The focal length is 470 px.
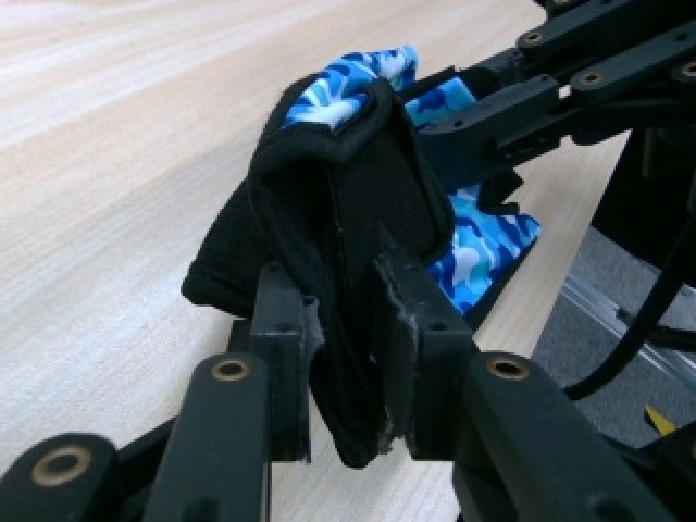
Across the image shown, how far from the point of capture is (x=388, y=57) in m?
0.127

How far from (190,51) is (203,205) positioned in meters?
0.092

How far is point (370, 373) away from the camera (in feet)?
0.313

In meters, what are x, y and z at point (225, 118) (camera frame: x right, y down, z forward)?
(-0.053, -0.062, 0.200)

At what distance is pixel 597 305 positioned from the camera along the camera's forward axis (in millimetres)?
1292

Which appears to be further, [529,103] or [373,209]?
[529,103]

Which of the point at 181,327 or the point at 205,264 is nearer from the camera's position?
the point at 205,264

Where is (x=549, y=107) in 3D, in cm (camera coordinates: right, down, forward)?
(5.7, -4.4, 14.1)

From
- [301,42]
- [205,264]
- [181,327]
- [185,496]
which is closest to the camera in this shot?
[185,496]

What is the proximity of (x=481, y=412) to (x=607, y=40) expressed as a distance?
15.1cm

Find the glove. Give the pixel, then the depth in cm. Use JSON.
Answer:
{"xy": [342, 218], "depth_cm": 9.4}

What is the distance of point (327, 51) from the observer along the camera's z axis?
258 millimetres

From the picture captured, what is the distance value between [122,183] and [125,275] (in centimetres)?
3.8

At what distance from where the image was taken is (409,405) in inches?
2.98

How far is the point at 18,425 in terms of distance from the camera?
0.112 meters

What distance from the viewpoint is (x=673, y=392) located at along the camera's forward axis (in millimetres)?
1251

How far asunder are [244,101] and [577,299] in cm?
125.2

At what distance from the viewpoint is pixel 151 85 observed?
0.636 feet
